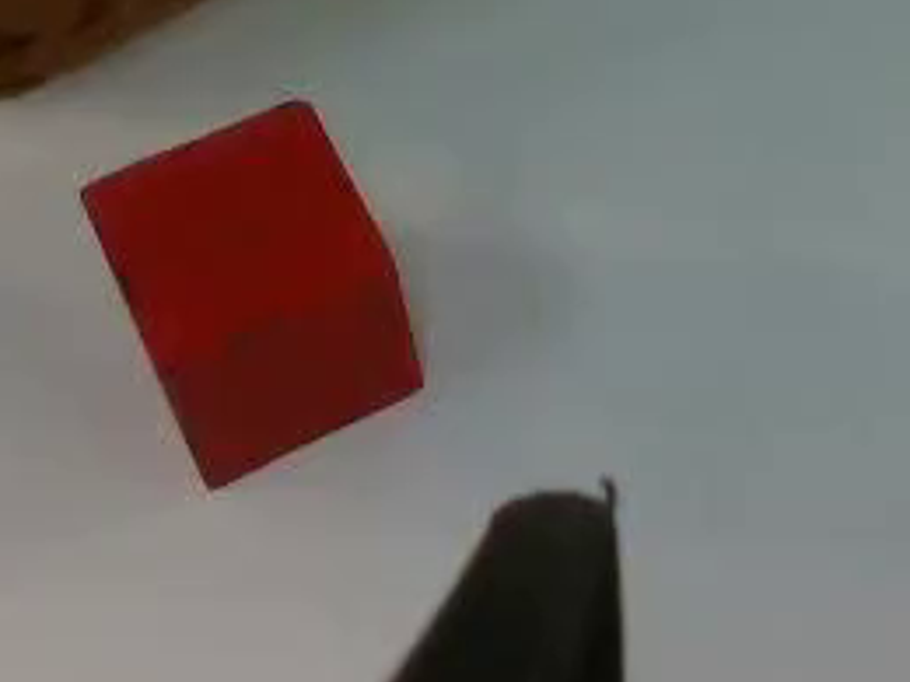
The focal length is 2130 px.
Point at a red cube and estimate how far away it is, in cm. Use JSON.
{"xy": [239, 239], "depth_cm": 41.7}
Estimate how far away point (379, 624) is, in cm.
41.6
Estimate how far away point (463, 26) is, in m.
0.516
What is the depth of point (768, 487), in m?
0.432
